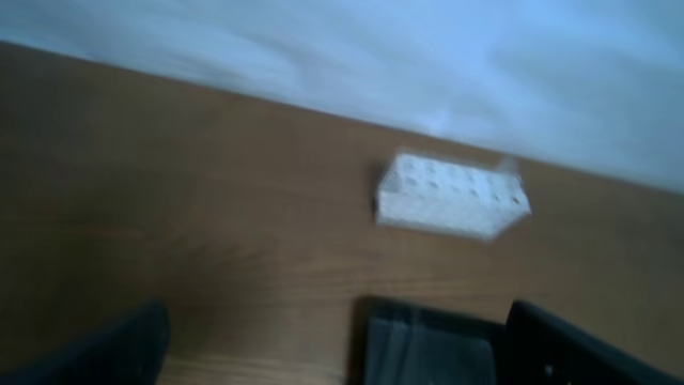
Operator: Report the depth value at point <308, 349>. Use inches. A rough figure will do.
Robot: 15 in
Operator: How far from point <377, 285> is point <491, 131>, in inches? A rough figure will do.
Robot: 14 in
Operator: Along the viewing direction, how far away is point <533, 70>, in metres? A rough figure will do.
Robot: 0.50 m
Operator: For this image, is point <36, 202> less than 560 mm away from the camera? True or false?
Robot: true
